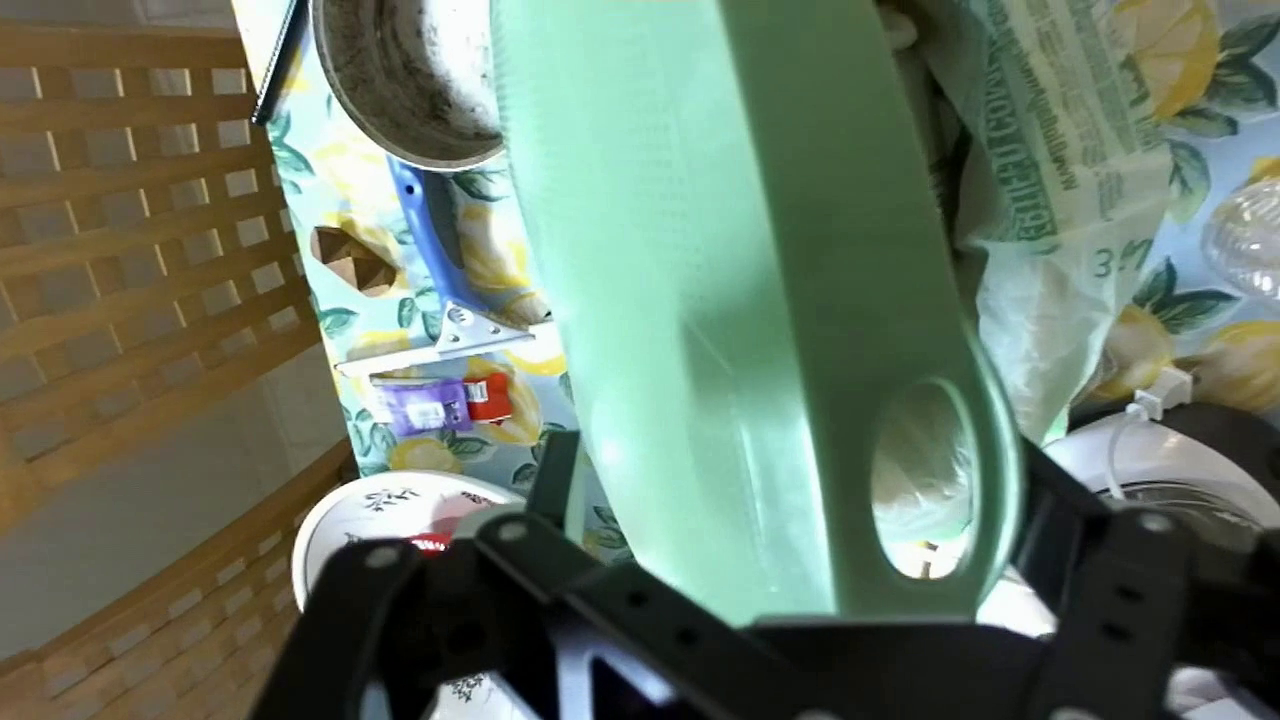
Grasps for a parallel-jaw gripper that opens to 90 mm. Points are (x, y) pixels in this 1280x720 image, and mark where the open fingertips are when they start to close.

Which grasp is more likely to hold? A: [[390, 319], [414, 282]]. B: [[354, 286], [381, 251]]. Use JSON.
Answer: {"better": "B", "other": "misses"}

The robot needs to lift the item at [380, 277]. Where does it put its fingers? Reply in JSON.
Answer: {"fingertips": [[337, 284], [370, 229]]}

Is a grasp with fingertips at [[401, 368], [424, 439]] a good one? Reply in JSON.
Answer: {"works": true}

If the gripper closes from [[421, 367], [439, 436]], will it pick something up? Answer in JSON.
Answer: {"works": true}

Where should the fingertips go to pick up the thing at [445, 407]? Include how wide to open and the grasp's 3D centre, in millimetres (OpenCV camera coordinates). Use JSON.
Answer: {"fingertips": [[425, 368], [443, 434]], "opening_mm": 63, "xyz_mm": [-179, 31, 620]}

